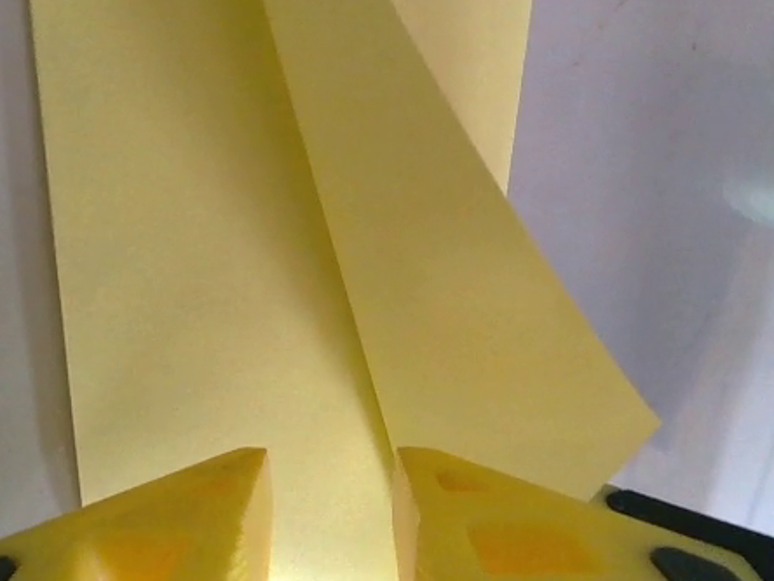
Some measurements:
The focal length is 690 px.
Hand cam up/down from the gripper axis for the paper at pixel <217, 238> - up
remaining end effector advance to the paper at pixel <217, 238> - 2 cm
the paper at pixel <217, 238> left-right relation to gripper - left
